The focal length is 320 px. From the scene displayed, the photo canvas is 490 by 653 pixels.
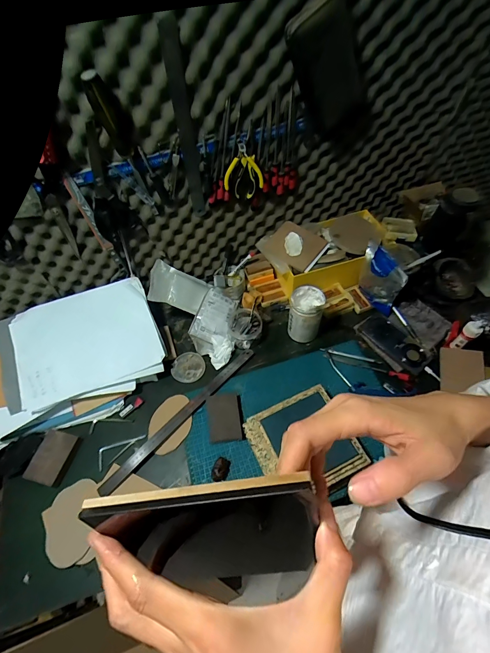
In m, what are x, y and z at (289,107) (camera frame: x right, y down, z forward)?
(0.080, -0.397, 0.573)

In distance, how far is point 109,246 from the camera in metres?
0.68

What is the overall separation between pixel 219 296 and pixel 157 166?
1.080 ft

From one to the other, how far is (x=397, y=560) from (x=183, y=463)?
484 mm

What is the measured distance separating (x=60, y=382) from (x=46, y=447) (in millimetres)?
134

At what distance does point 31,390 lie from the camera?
2.202 feet

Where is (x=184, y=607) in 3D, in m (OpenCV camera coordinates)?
(-0.032, 0.147, 0.166)

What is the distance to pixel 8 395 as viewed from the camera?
2.196 ft

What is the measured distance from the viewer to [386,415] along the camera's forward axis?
208 millimetres

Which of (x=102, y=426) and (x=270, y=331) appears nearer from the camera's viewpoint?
(x=102, y=426)

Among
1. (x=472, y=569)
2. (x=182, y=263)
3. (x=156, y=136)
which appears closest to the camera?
(x=472, y=569)

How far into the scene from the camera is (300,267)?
2.523ft

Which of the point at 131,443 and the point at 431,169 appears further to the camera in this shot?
the point at 431,169

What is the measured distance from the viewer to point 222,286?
2.674 feet

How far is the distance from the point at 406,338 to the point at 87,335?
29.58 inches

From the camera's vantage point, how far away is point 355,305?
0.83 m

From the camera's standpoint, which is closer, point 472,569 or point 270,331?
point 472,569

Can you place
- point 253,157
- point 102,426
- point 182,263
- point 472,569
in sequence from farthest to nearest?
point 182,263
point 102,426
point 253,157
point 472,569

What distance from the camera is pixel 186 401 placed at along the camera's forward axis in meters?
0.71

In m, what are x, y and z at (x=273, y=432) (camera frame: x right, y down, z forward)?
(0.053, 0.197, 0.591)

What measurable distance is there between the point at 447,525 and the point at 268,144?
654 mm

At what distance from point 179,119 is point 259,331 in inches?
18.03

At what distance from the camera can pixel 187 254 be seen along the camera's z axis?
0.79m
